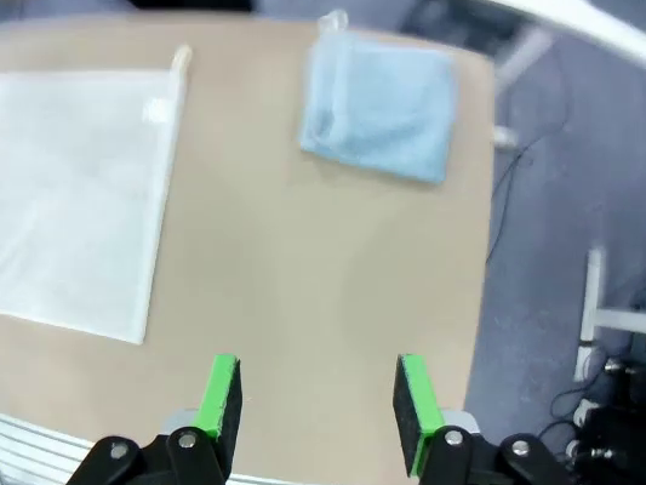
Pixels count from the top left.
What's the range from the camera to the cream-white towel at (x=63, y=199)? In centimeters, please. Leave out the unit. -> 50.7
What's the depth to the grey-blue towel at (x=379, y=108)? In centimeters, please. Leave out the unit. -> 52.5
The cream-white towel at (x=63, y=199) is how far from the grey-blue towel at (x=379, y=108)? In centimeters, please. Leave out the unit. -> 42.4
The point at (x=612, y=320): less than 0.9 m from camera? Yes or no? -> No
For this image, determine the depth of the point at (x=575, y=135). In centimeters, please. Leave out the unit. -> 152.7
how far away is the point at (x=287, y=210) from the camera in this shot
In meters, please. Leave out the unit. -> 0.527
